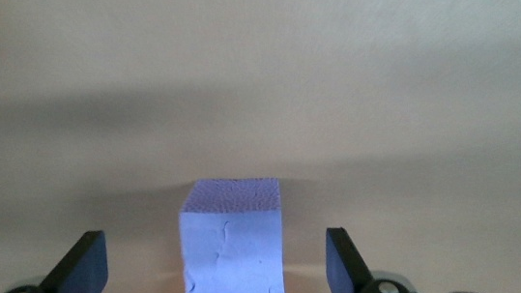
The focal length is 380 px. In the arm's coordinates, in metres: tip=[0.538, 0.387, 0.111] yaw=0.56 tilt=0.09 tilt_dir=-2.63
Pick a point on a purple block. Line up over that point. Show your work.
Purple block: pixel (230, 218)
Where the gripper would land: (239, 163)
Offset right in the image ≈ 0.000 m
Offset up in the image ≈ -0.015 m
Image right, in the arm's axes = (cos(yaw), sin(yaw)) = (cos(0.56), sin(0.56)) = (0.847, 0.531)
Image up, in the arm's axes = (-sin(yaw), cos(yaw)) = (-0.531, 0.847)
Move = offset right × image right + offset up × image up = 0.000 × (0.847, 0.531) + (-0.015) × (-0.531, 0.847) = (0.008, -0.013) m
New position = tip + move = (0.538, 0.387) + (0.008, -0.013) = (0.546, 0.374) m
Distance to move = √(0.008² + (-0.013)²) = 0.015 m
Lined up to begin with (within 0.02 m)? 0.015 < 0.02, so yes
